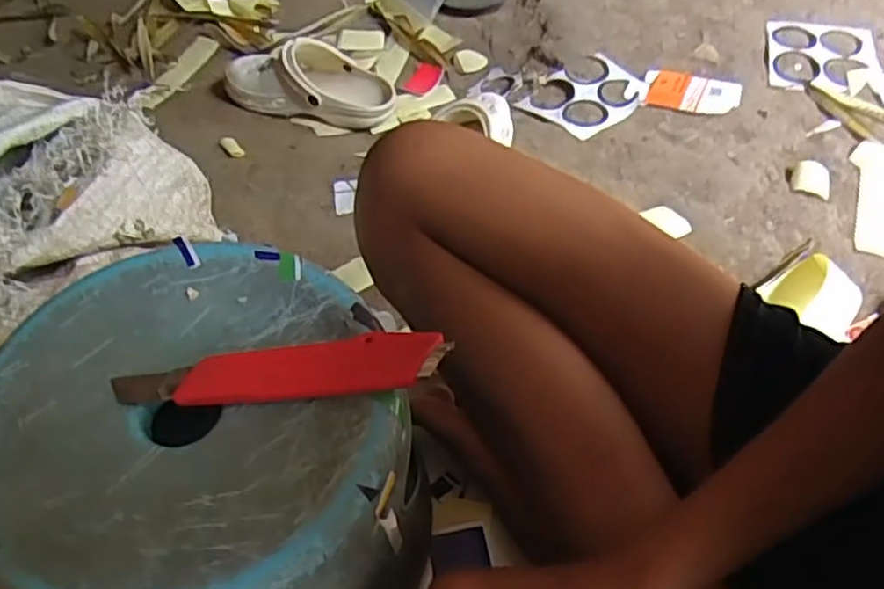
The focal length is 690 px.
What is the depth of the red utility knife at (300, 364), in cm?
35.7
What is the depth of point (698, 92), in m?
0.860
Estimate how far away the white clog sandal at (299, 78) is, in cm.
95.5
